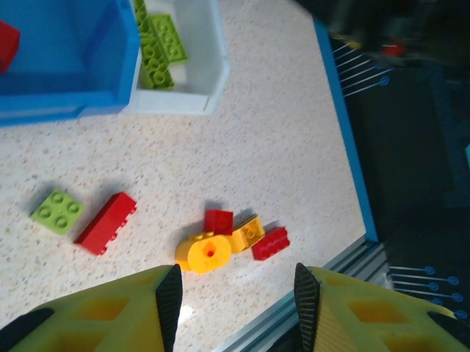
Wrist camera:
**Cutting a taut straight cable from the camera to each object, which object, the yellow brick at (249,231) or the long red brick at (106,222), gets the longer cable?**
the yellow brick

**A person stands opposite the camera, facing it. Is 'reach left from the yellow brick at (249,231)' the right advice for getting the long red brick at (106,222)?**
no

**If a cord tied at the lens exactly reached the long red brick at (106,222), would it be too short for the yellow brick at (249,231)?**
yes

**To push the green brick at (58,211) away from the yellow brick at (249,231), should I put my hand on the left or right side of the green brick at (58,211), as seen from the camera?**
right

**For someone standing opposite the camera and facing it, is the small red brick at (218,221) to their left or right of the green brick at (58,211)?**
left

